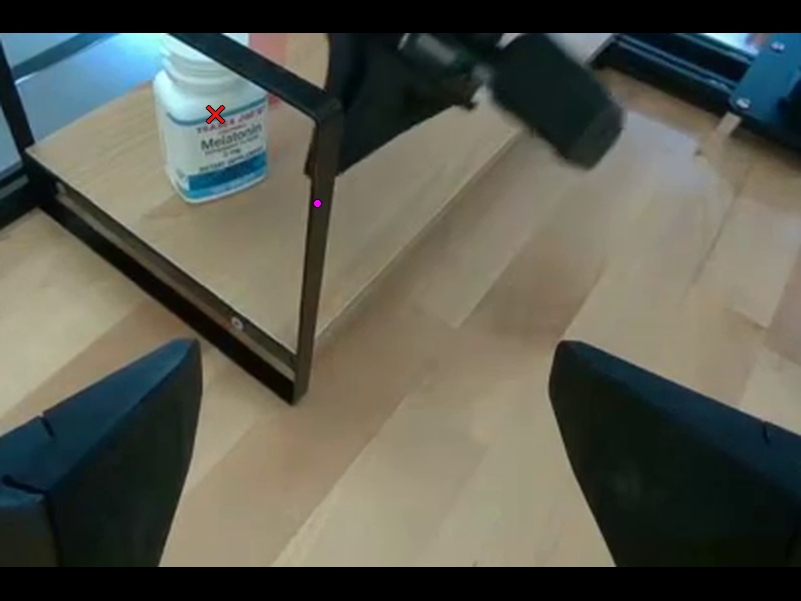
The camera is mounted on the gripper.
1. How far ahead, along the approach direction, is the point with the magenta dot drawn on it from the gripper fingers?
Approximately 0.105 m.
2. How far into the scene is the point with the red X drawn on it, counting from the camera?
Its depth is about 0.300 m.
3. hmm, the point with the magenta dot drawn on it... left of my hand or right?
Should be left.
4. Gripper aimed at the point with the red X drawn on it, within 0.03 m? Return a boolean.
false
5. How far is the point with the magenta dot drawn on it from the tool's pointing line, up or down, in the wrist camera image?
Should be 0.004 m up.
